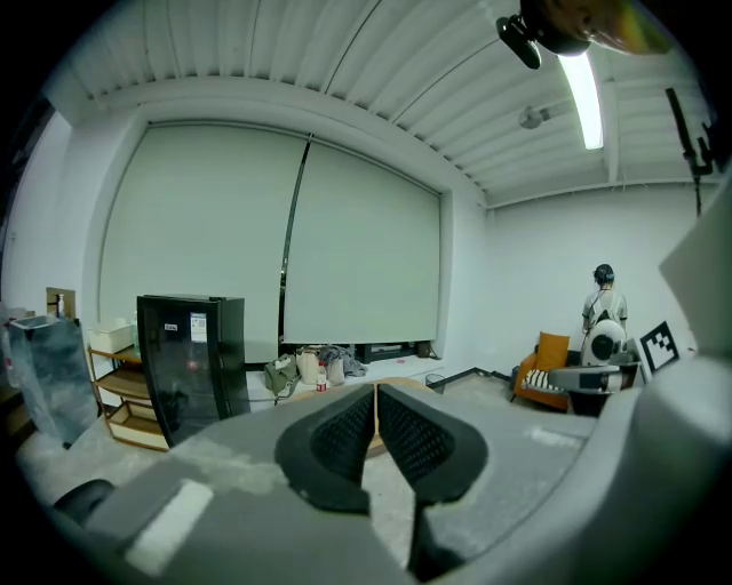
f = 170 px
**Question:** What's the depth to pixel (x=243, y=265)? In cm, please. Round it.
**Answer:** About 109 cm.

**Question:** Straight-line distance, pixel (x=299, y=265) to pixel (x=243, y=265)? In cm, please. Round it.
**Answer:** About 43 cm.

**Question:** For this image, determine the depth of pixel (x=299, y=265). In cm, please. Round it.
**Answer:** About 132 cm.

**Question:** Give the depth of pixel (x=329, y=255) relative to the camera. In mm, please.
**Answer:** About 1434 mm.

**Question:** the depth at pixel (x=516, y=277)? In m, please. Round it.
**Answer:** About 2.04 m.

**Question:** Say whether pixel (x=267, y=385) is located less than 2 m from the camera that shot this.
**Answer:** Yes.

